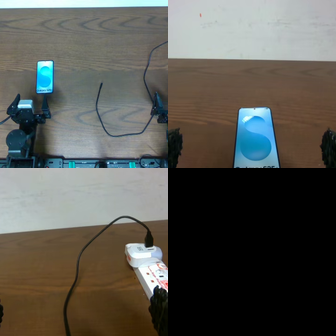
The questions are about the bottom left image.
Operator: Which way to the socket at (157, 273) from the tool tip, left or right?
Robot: Right
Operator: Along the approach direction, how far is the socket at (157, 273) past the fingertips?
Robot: About 7.5in
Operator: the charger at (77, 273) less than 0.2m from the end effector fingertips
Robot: No
